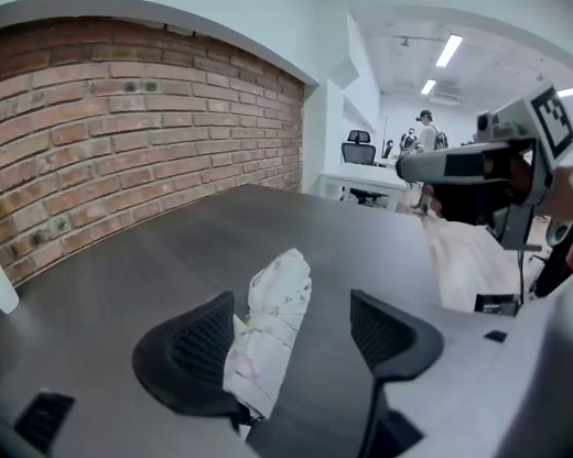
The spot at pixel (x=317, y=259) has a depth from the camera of 34.6 cm.
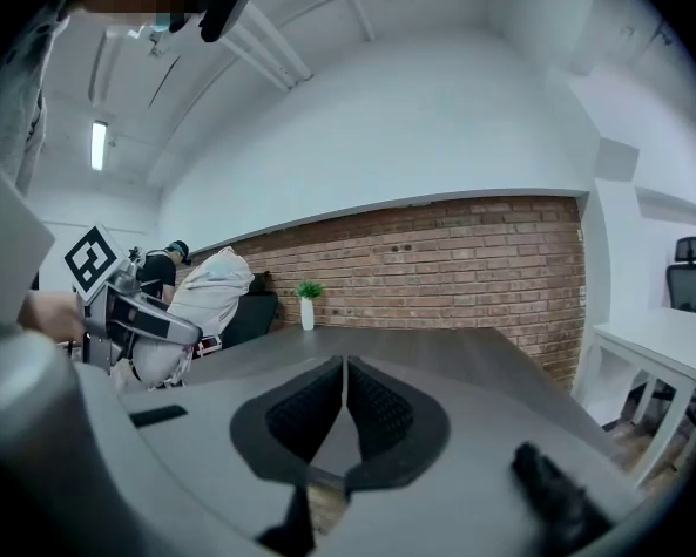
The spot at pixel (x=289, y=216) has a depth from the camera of 108.1 cm.
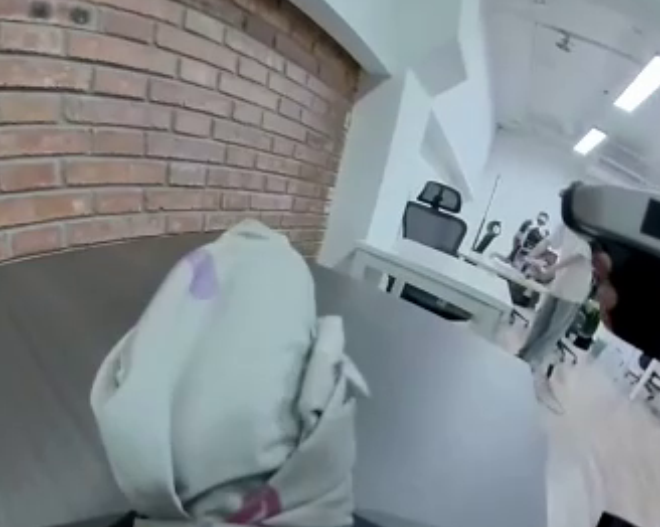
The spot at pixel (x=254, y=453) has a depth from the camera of 6.1 cm.
